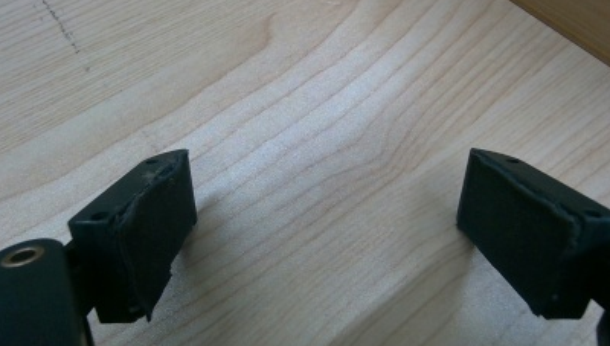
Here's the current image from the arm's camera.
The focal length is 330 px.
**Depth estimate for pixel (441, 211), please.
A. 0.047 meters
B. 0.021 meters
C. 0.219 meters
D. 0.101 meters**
D.

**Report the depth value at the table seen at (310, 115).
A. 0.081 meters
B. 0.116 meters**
B.

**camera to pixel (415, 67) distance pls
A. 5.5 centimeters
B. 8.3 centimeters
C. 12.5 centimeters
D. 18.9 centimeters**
C.

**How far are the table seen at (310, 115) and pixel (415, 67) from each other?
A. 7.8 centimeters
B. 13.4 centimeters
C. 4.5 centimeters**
C.

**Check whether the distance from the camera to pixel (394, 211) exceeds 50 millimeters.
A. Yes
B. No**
A.

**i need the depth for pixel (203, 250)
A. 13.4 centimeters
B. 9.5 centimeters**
B.

